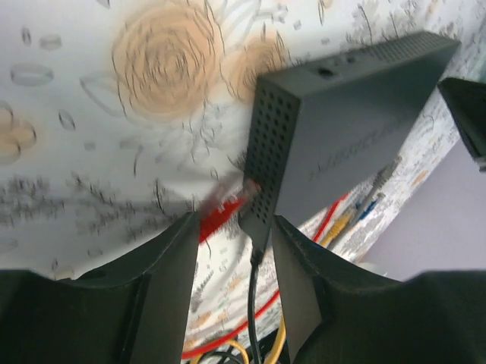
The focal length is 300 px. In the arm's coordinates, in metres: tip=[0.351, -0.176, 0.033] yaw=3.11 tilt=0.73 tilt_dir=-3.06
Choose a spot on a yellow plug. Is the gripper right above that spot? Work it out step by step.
Yellow plug: at (339, 224)
Going straight down, the gripper lands at: (215, 203)
Error right in the picture ≈ 0.174 m
Error up in the picture ≈ -0.169 m
Picture right, in the arm's axes = (cos(yaw), sin(yaw)) = (cos(3.11), sin(3.11)) = (-1.000, 0.032)
Picture up, in the arm's axes = (-sin(yaw), cos(yaw)) = (-0.032, -1.000)
Move = error right × picture right + error up × picture up = 0.174 × (-1.000, 0.032) + (-0.169) × (-0.032, -1.000) = (-0.169, 0.175) m
Goal = tip + move = (0.351, -0.176) + (-0.169, 0.175) = (0.182, -0.001) m
Length of the move = √((-0.169)² + 0.175²) = 0.243 m
Lined up (within 0.02 m)? 0.243 ≥ 0.02, so no
